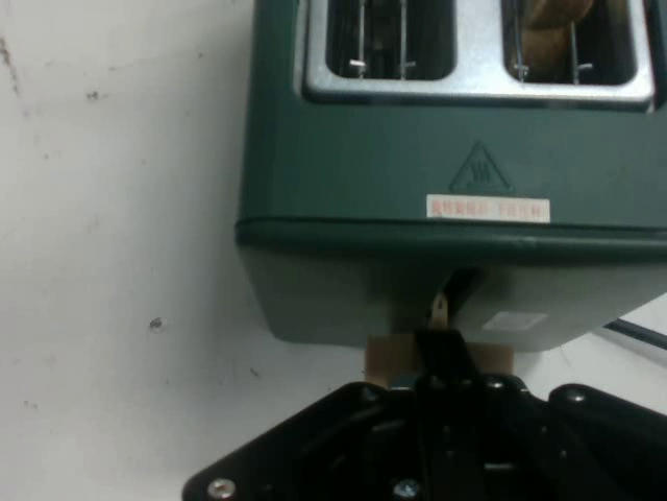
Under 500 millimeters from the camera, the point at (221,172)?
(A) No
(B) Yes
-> (B)
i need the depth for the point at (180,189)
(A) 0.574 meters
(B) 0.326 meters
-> (B)
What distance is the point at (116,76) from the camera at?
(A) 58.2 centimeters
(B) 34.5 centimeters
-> (B)
